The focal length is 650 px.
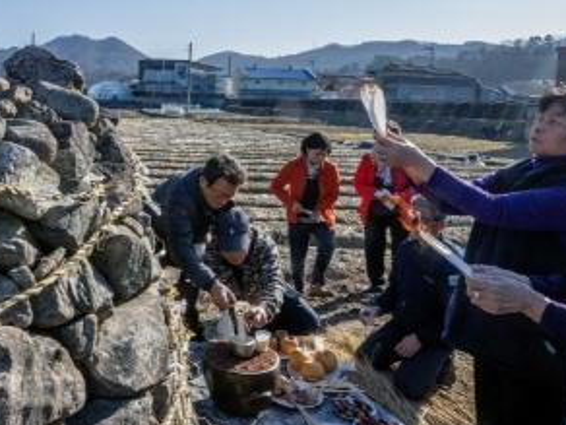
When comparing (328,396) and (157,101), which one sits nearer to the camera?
(328,396)

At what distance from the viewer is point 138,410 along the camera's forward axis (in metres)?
3.16

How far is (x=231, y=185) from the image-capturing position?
532cm

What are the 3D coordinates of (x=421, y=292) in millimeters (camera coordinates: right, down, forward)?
(1139, 643, 5700)

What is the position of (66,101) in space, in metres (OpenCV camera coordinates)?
(-1.38, -0.70, 3.96)

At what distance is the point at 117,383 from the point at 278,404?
211 cm

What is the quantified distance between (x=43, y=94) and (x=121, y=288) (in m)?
1.45

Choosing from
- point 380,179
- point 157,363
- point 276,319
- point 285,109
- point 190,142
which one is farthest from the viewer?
point 285,109

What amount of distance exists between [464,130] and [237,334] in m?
36.2

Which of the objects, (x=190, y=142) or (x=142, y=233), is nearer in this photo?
(x=142, y=233)

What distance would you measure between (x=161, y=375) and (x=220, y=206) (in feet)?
7.62

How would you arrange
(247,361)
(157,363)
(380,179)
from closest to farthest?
(157,363) → (247,361) → (380,179)

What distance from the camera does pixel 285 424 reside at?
4.79 metres

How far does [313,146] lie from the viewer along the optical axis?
24.7ft

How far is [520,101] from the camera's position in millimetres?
42117

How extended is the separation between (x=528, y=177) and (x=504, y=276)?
44.0 inches

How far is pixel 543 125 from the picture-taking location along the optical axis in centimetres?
348

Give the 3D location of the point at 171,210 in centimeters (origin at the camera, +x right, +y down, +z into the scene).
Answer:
(-93, -2, 532)

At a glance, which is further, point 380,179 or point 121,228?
point 380,179

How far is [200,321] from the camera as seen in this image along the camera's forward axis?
6.11 metres

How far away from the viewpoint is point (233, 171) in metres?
5.28

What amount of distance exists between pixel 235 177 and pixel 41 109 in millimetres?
1992

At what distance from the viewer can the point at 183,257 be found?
5306 mm
